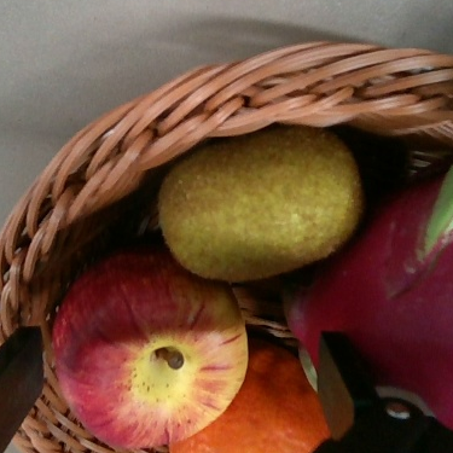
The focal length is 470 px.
Depth check: which is nearer the camera, the basket or the apple seen at (151,353)? Return JSON.
=> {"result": "basket"}
I'm curious how wide the apple seen at (151,353) is. Use cm. Return JSON.
=> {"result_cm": 6.4}
